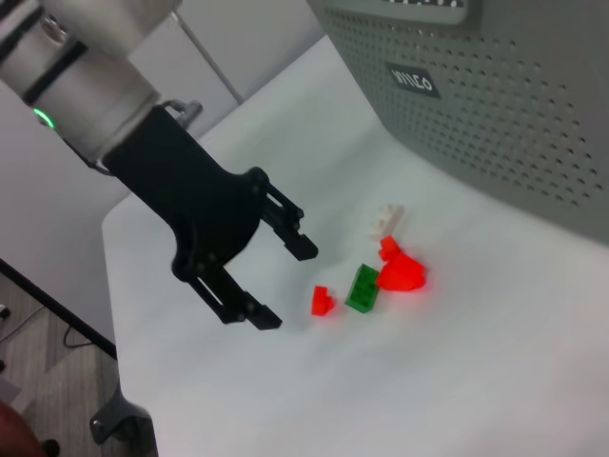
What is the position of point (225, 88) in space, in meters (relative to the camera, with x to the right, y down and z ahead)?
(-0.117, -0.199, 0.802)

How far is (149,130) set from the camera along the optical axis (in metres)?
0.323

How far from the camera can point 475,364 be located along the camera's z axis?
326 millimetres

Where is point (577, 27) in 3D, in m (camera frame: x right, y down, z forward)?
(0.100, -0.076, 0.217)

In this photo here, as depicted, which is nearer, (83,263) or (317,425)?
(317,425)

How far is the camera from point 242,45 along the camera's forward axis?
2.579 feet

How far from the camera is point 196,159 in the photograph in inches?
13.22

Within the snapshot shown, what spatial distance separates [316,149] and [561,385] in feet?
1.212

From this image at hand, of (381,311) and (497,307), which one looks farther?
(381,311)

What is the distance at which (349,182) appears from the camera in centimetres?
52.2

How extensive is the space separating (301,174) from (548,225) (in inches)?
10.82

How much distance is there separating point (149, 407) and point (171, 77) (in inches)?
18.12

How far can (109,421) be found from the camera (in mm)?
1575

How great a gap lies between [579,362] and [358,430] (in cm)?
12.7

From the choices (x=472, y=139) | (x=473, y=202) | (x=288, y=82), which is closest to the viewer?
(x=472, y=139)

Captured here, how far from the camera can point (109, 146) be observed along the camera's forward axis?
31.6cm

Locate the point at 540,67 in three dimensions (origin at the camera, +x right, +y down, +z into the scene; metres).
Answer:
(0.099, -0.071, 0.250)

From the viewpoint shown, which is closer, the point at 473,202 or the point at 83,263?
the point at 473,202

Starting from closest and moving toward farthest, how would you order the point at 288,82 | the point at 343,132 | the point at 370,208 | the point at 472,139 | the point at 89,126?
1. the point at 89,126
2. the point at 472,139
3. the point at 370,208
4. the point at 343,132
5. the point at 288,82

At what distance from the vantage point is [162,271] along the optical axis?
0.605 meters

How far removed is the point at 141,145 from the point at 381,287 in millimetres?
185

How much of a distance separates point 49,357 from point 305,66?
196.0 cm

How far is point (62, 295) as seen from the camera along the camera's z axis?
0.840 metres
